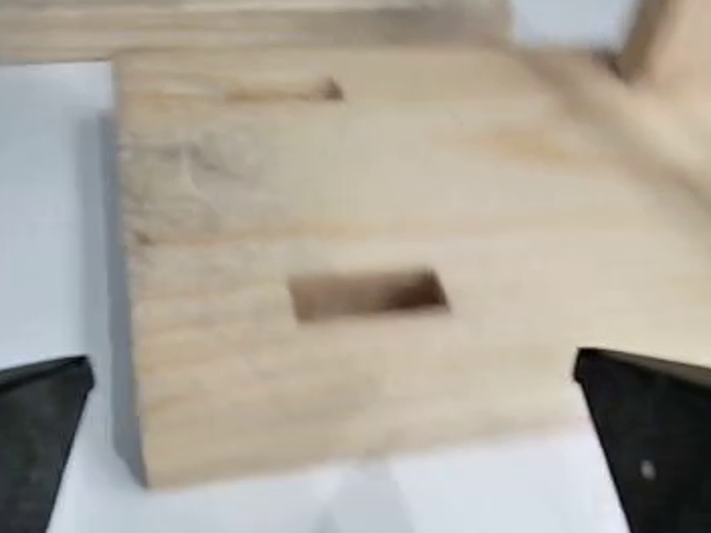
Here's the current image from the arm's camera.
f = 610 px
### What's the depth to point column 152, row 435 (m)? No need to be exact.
It's about 0.12 m away.

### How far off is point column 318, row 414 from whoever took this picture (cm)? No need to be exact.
It's roughly 12 cm from the lens.

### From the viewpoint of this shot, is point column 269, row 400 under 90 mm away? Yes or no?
no

